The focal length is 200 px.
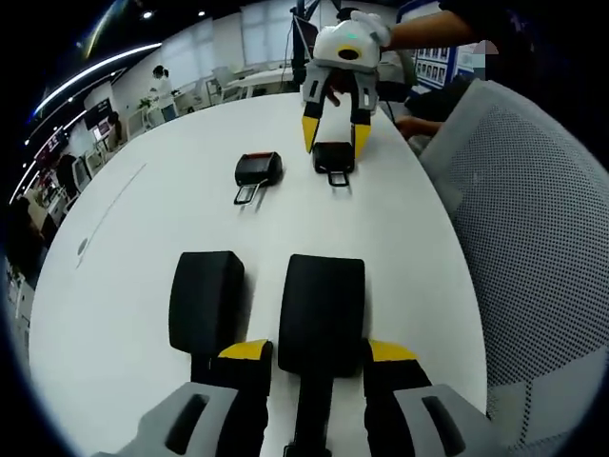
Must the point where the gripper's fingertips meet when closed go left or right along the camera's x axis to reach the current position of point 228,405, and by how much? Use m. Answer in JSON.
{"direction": "left", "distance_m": 0.031}

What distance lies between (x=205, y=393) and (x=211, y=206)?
205mm

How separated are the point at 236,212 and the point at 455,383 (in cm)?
26.2

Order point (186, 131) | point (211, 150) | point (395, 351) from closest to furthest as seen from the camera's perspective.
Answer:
1. point (395, 351)
2. point (211, 150)
3. point (186, 131)

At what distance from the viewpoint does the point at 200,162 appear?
0.914ft

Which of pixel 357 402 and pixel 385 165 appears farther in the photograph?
pixel 385 165

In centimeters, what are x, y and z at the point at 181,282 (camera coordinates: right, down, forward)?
(-9.6, 2.9, 12.3)

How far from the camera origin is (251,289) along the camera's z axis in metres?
0.153

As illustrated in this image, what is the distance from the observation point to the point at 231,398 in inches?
1.96

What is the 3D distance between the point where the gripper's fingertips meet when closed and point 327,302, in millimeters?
23

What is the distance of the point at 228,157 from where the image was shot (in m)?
0.276

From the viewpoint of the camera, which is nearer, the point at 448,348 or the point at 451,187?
the point at 448,348

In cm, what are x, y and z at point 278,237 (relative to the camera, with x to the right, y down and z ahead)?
(-3.2, -0.4, 18.3)

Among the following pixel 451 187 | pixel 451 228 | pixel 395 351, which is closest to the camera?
pixel 395 351

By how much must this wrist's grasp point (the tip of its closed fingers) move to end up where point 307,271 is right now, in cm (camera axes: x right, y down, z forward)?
(-0.7, -4.0, 1.2)

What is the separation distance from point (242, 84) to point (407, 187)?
1.502 meters

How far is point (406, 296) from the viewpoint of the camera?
146 millimetres

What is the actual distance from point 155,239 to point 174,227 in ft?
0.099

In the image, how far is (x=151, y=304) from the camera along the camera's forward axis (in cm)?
14.1

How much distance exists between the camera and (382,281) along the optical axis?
15.6cm

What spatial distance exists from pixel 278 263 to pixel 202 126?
476mm

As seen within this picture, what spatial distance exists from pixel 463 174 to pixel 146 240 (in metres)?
0.409

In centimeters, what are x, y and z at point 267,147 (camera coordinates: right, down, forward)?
(-7.1, -15.0, 28.7)

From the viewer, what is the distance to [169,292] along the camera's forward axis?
149 mm

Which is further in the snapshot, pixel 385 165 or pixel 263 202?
pixel 385 165

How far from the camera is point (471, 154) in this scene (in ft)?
0.586

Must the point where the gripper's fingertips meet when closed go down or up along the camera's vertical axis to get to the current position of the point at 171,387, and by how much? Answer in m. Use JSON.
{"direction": "down", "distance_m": 0.059}
